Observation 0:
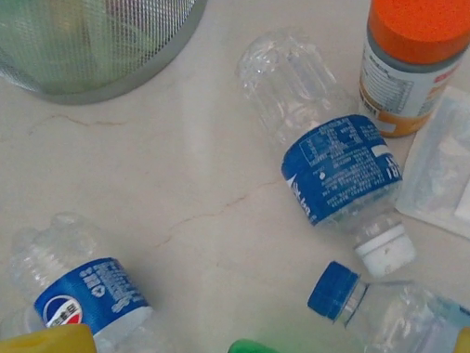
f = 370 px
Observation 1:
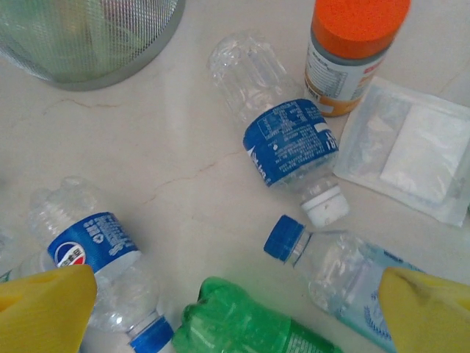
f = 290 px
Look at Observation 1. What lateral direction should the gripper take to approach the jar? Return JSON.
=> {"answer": "right"}
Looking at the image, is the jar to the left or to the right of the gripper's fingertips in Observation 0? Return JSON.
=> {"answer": "right"}
